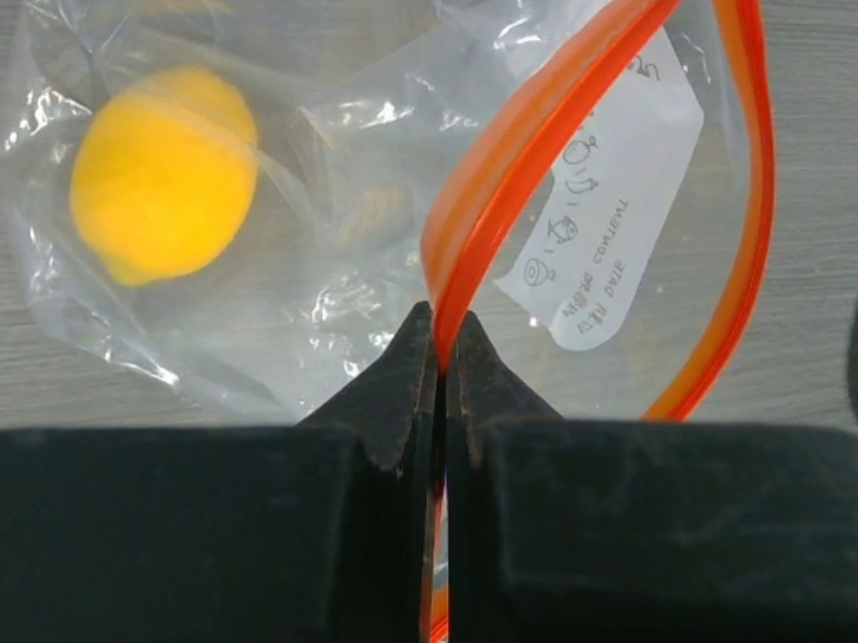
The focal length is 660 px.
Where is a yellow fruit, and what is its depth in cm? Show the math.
Location: (167, 165)
Opposite edges: (134, 85), (196, 269)
Apparent size = √((196 - 134)² + (269 - 85)²) = 194 px
True size ≈ 8.1 cm
Distance = focal length · true size / apparent size = 660 · 8.1 / 194 = 27.6 cm
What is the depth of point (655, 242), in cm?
37.6
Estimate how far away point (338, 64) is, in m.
0.304
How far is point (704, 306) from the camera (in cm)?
39.7
